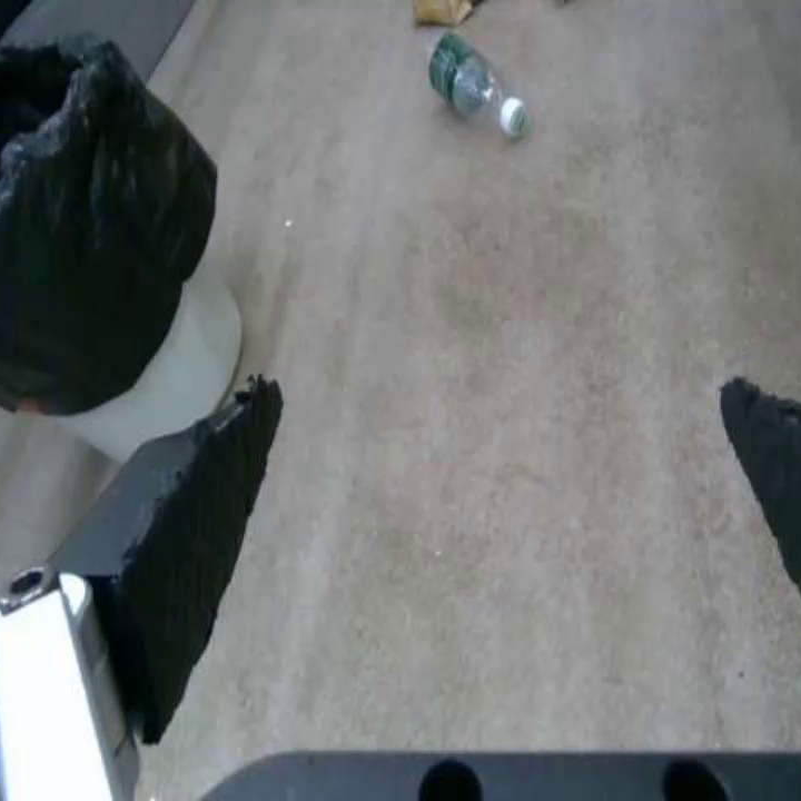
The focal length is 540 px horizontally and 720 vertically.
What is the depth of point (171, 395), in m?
0.577
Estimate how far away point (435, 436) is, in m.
0.527
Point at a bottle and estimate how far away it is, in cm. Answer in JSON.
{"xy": [473, 85], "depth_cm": 69.1}
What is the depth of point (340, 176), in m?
0.770
